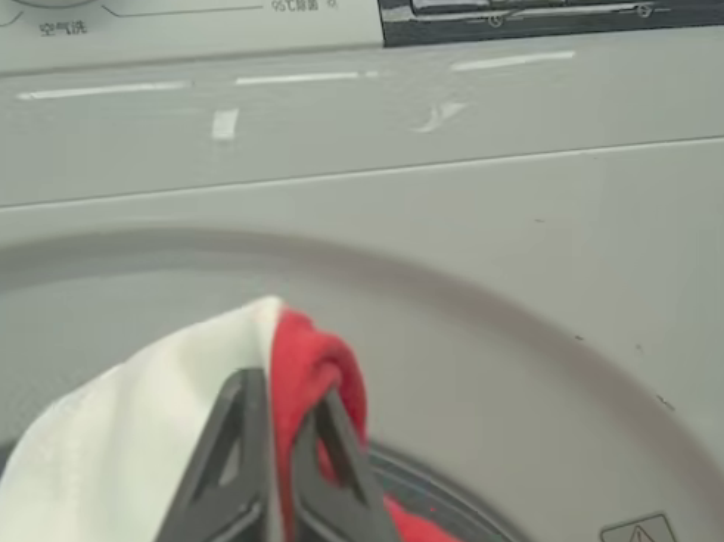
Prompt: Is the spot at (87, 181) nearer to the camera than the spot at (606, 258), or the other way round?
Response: the spot at (87, 181)

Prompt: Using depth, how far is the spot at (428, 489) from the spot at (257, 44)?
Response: 14.5 cm

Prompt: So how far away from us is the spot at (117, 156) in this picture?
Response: 19.5 cm

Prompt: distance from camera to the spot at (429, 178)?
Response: 21.4 cm

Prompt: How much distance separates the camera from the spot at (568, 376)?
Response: 23.0 cm

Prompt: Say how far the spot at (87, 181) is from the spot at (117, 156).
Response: 1.1 cm

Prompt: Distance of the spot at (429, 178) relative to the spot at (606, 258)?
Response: 5.9 cm

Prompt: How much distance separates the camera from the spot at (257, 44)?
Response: 20.8 cm

